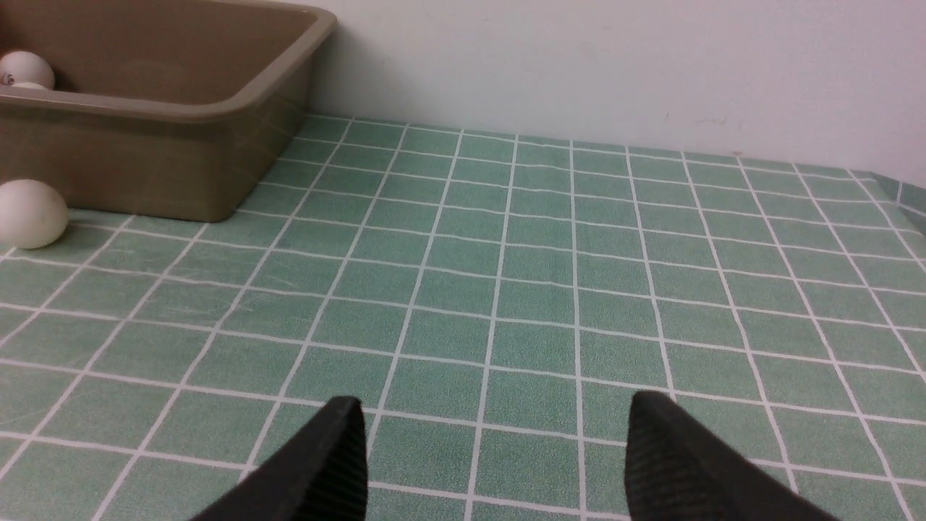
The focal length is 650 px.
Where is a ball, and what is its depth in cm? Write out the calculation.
Pixel: (33, 208)
Edge pixels: (34, 180), (34, 247)
Size in the image = 247 - 180 = 67 px
Physical size ~ 3.9 cm
Depth = focal length * physical size / size in the image = 650 * 3.9 / 67 = 37.8 cm
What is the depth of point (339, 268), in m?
0.40
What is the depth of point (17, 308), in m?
0.34
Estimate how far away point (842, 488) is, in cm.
29.4
